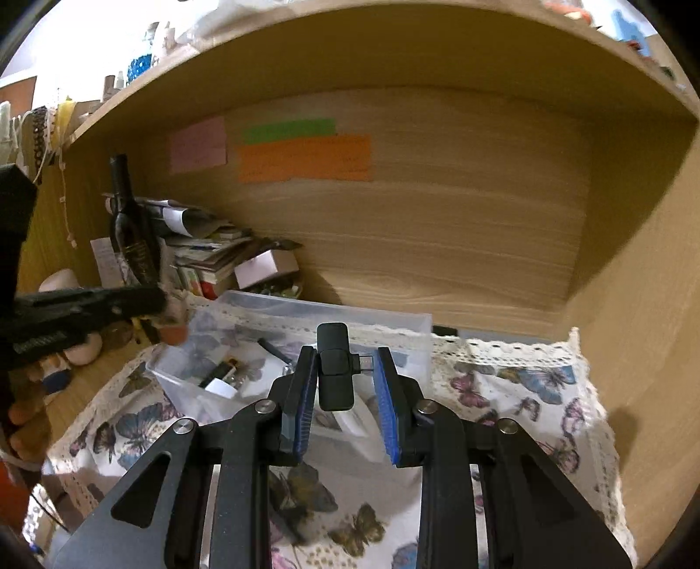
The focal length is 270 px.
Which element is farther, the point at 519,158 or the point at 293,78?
the point at 519,158

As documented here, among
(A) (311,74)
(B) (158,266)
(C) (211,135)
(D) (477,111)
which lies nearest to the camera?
(A) (311,74)

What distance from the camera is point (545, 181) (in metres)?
0.260

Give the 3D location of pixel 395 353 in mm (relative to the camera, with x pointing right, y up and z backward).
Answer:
(66, -80, -332)

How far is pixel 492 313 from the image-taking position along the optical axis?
37.0cm

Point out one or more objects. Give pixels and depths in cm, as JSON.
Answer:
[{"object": "small black dongle", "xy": [334, 372], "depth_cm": 11.7}, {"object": "butterfly cloth", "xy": [516, 385], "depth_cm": 26.4}, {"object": "dark bottle", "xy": [131, 231], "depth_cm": 27.5}, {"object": "bin", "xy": [411, 324], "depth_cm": 30.4}]

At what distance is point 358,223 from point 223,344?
0.833 ft

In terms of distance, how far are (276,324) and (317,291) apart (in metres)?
0.104

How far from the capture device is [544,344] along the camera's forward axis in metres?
0.289

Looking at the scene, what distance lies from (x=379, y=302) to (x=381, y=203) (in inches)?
6.02

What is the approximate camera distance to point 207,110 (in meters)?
0.315

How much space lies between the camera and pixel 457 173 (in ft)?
0.984

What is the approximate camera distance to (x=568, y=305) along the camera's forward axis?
11.82 inches

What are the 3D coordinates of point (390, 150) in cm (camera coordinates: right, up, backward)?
(5.9, 18.0, -31.2)

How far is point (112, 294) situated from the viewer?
120 mm

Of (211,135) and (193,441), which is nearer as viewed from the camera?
(193,441)

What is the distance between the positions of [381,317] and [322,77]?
28.8cm

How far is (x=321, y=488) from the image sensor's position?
0.181 meters
